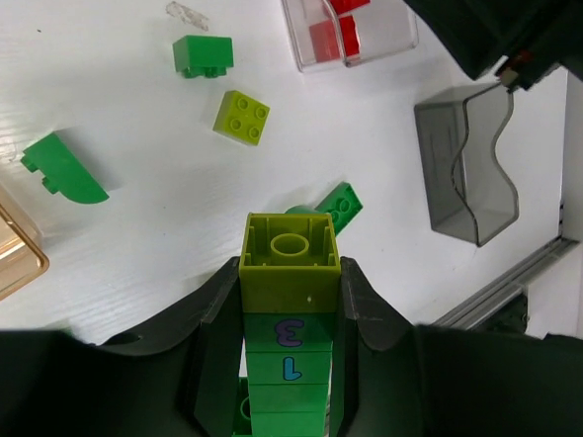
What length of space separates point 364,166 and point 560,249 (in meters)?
0.503

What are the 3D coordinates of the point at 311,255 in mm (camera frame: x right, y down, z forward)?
(8, 14, 147)

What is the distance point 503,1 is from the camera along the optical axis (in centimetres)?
19.7

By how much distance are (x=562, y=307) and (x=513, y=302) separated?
0.203 metres

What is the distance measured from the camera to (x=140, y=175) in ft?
0.911

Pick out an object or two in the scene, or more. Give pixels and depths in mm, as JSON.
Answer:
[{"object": "long dark green bar", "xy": [288, 381], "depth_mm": 151}, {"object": "green brick", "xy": [203, 56], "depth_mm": 255}, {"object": "lime brick", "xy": [289, 266], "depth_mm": 123}, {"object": "lime square", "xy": [242, 116], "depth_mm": 290}]

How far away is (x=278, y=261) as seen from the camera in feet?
0.449

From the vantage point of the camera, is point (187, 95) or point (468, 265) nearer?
point (187, 95)

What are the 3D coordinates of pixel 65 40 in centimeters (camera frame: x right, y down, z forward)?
(-13.9, -11.0, 24.0)

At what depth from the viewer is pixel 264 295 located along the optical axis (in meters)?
0.127

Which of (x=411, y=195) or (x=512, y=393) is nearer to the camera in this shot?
(x=512, y=393)

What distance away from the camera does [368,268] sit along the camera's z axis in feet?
1.374

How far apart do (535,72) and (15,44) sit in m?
0.289

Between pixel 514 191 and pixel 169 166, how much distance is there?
0.376m

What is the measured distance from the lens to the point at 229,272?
0.412 ft

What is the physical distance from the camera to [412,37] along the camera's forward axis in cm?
38.9

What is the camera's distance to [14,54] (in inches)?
8.97

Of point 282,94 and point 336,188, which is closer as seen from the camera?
point 282,94
